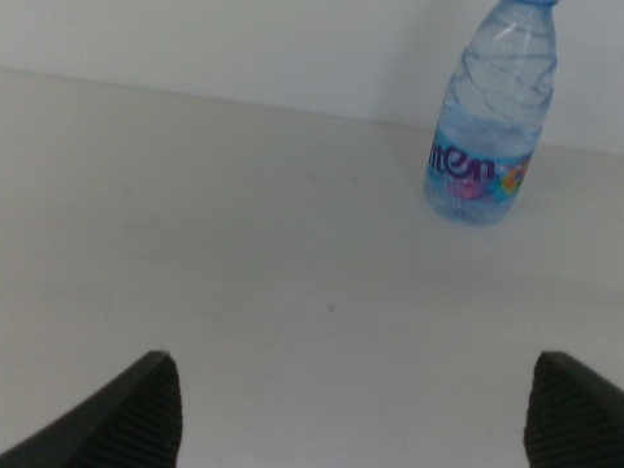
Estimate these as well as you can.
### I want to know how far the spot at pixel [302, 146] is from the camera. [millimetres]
485 millimetres

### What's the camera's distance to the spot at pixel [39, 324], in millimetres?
325 millimetres

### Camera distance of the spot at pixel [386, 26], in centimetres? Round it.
46 centimetres

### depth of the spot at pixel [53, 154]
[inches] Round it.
18 inches

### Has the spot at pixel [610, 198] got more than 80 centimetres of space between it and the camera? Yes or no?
no

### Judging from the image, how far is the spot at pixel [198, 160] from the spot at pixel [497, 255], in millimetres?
232 millimetres

